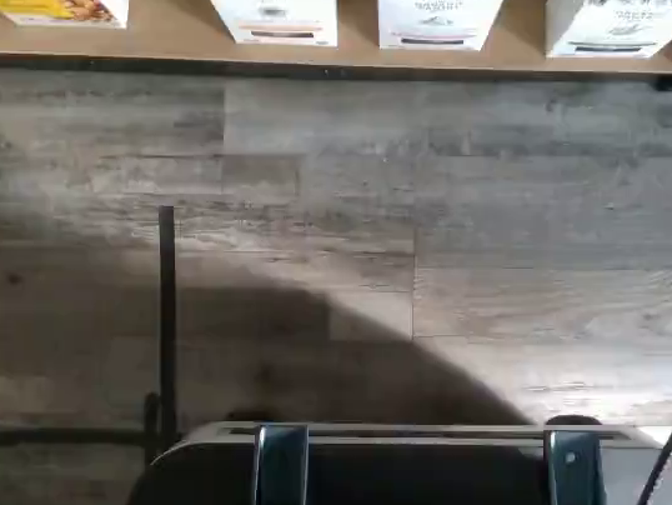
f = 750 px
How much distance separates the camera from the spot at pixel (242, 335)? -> roughly 0.968 meters
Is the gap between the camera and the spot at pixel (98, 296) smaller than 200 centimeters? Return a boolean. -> true
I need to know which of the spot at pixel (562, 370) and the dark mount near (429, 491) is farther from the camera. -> the spot at pixel (562, 370)
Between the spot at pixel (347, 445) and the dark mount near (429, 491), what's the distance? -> roughly 0.069 meters
